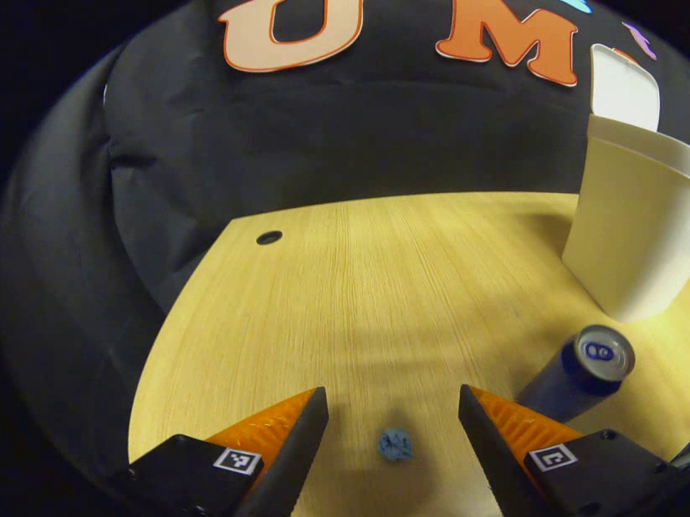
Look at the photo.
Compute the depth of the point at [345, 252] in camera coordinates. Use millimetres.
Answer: 407 mm.
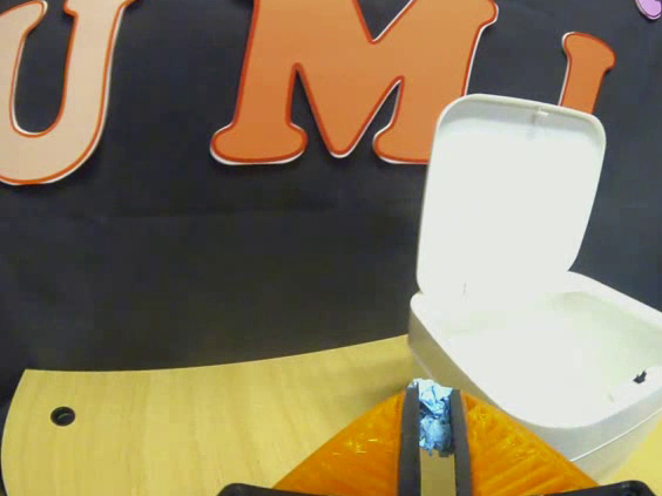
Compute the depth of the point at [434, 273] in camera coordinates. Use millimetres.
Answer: 304 mm.
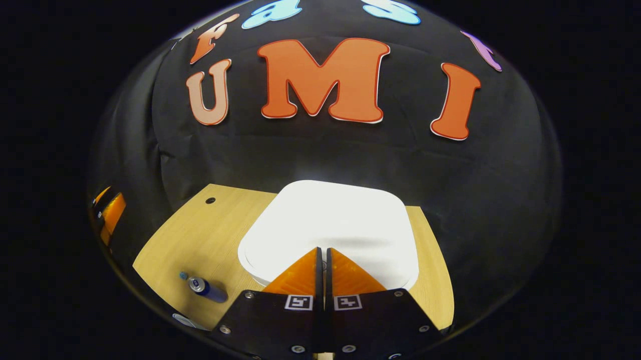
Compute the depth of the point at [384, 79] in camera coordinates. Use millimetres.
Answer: 317 mm.
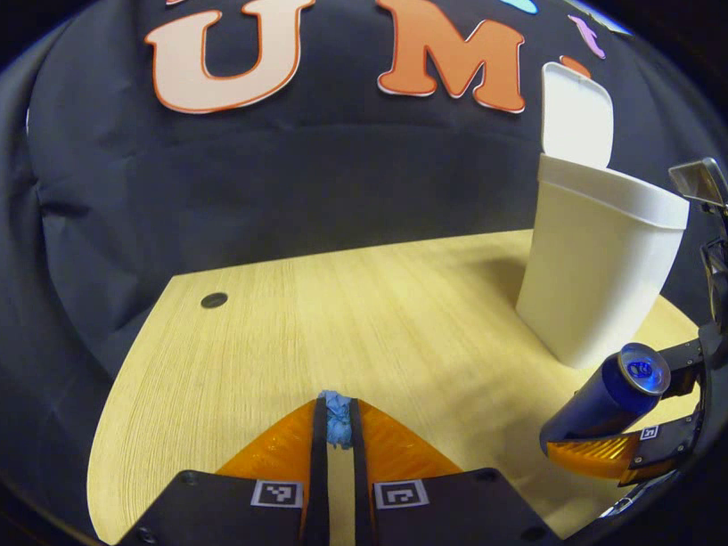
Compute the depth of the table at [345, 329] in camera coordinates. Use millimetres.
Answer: 448 mm.
